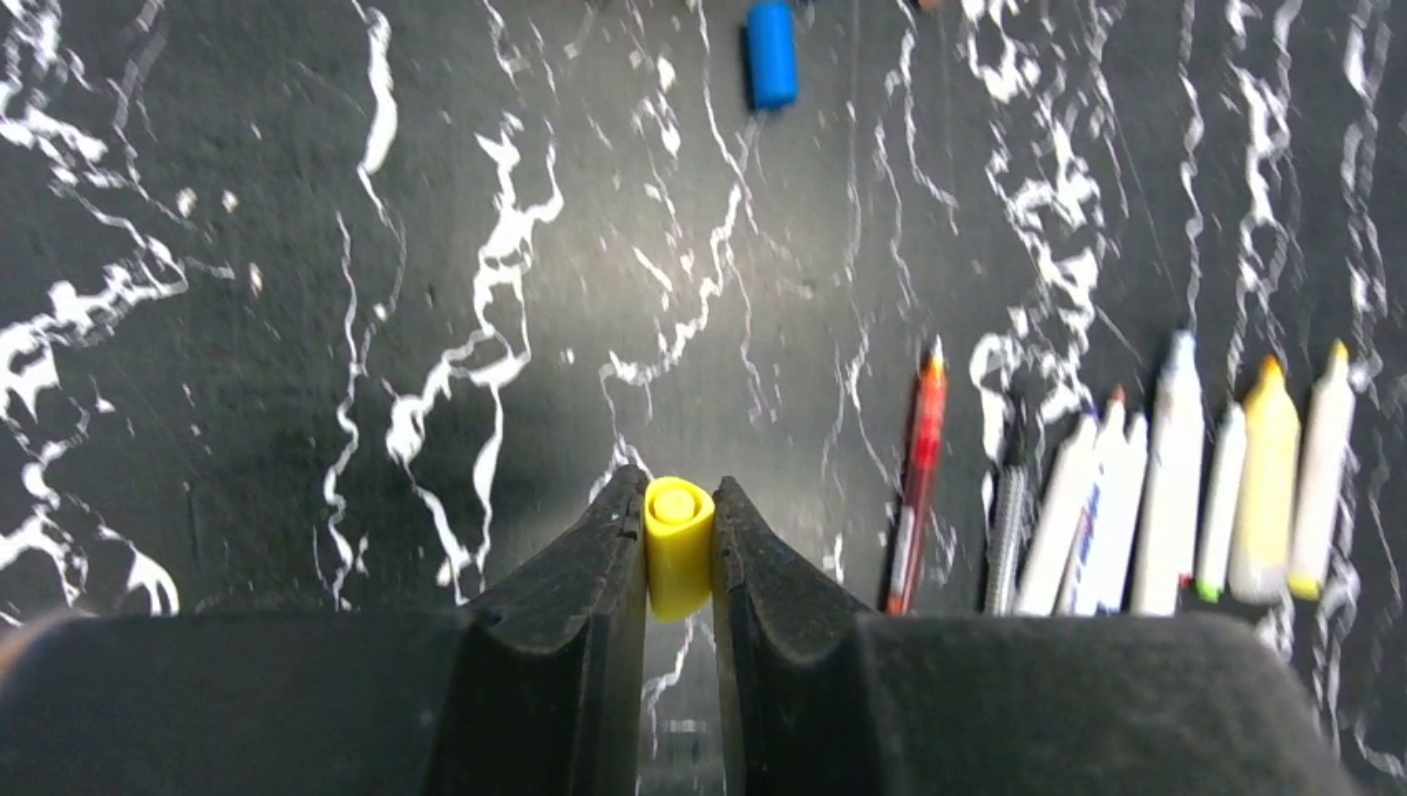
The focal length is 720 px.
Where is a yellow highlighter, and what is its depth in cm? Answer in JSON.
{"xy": [1273, 422], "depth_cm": 30.2}
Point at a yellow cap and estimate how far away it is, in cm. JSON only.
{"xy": [676, 501], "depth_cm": 12.6}
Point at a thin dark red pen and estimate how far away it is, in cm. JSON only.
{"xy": [925, 440], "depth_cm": 26.8}
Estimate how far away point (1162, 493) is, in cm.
29.4
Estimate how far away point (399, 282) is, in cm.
22.8
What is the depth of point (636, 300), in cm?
24.6
